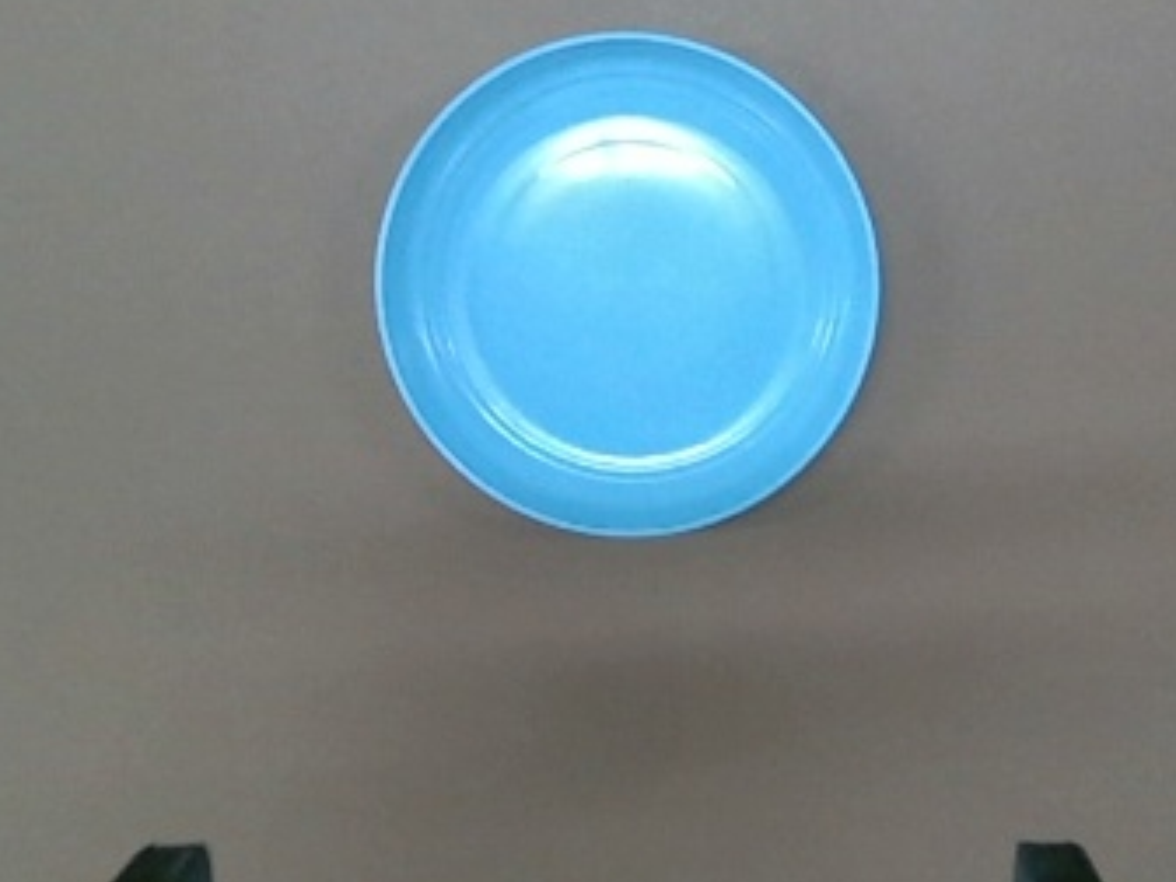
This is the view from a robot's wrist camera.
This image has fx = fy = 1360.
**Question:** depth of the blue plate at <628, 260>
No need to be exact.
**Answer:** From the lens, the blue plate at <628, 260> is about 55 cm away.

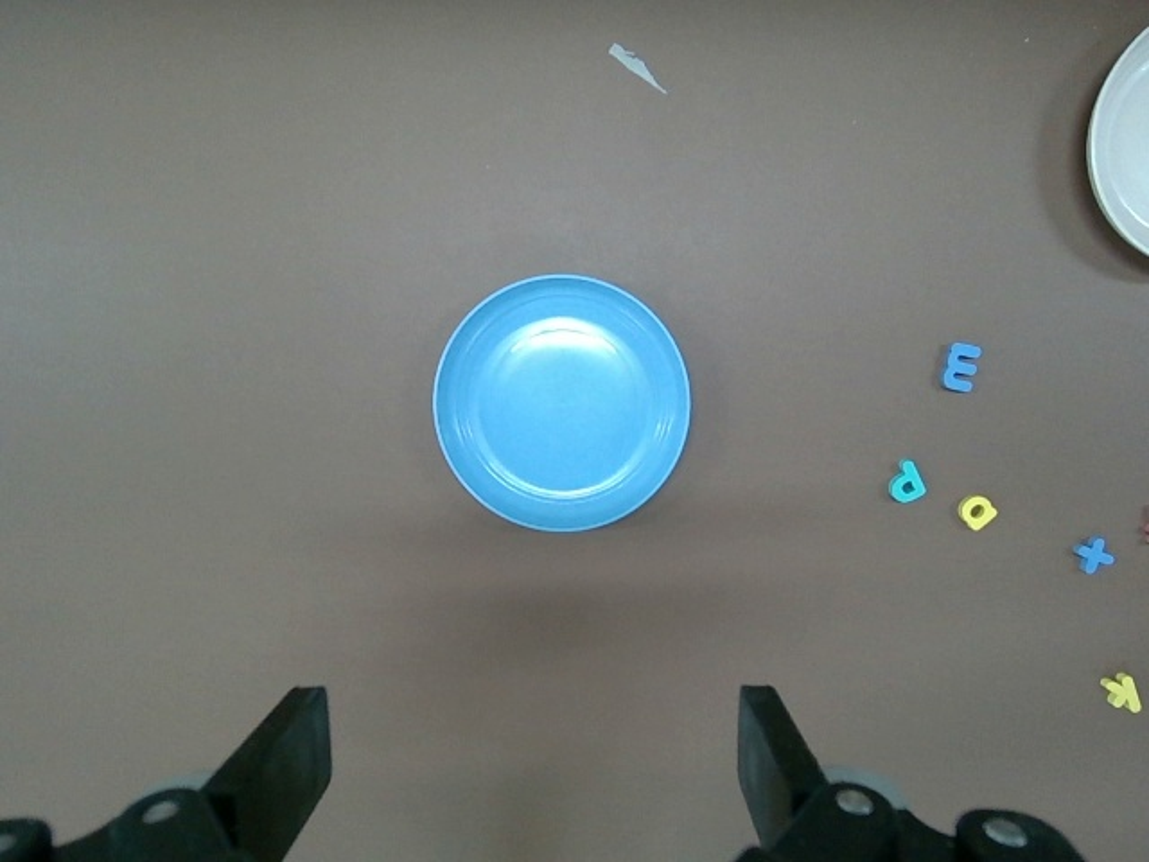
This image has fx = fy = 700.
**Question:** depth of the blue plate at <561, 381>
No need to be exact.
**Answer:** From the lens, the blue plate at <561, 381> is about 55 cm away.

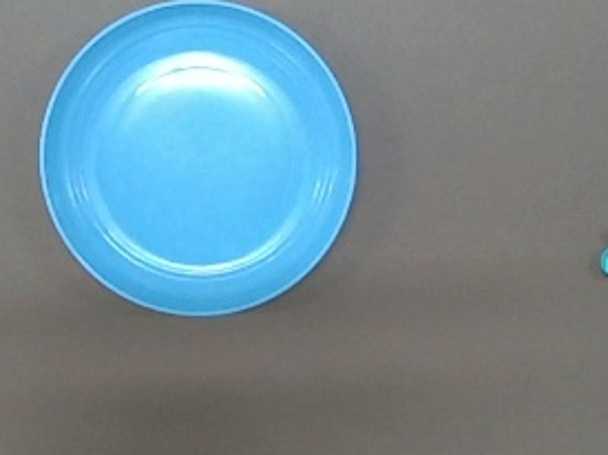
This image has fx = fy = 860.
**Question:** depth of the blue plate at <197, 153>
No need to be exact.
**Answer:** From the lens, the blue plate at <197, 153> is about 55 cm away.

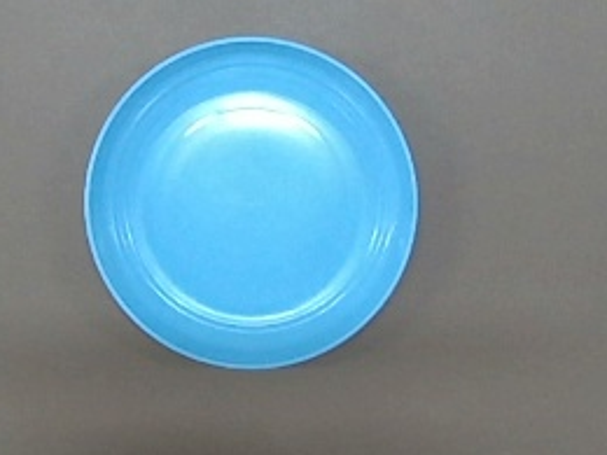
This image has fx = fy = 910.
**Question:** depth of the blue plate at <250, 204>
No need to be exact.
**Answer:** From the lens, the blue plate at <250, 204> is about 55 cm away.

